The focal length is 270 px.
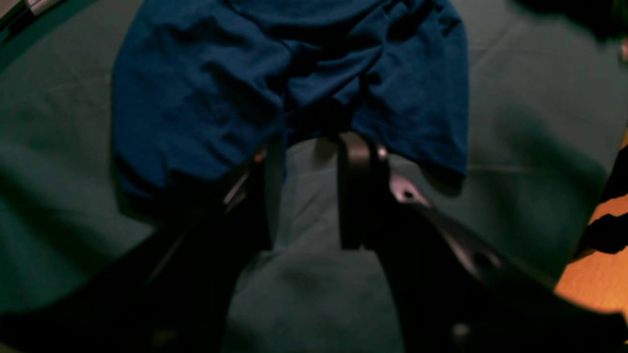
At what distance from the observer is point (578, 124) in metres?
0.262

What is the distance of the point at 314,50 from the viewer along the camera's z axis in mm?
267

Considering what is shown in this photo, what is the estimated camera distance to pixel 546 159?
0.245m

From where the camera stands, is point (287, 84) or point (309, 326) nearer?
point (309, 326)

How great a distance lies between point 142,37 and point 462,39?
34.4 cm

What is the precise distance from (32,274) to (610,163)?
1.674ft

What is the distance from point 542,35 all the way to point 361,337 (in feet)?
1.252

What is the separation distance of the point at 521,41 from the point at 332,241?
31.7cm

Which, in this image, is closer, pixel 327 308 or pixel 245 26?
pixel 327 308

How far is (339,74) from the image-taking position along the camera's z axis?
0.845 feet

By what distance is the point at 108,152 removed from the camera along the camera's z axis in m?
0.240

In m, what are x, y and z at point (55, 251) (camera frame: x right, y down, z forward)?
(-0.208, 0.057, 0.207)

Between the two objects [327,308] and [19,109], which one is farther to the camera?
[19,109]

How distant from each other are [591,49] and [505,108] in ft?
0.499

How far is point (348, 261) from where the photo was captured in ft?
0.661

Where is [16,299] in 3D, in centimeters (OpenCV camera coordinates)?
(-22.7, 9.0, 19.3)

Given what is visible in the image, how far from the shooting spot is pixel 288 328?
184 mm

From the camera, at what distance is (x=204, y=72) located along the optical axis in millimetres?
259

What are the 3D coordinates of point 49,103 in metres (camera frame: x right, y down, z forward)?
(-0.272, -0.077, 0.263)

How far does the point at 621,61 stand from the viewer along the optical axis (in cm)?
29.4

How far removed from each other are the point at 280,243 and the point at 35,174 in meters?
0.229
